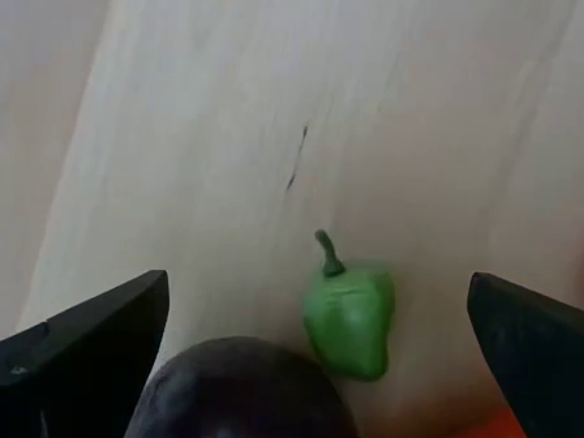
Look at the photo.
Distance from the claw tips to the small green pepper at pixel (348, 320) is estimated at 1.3 cm.
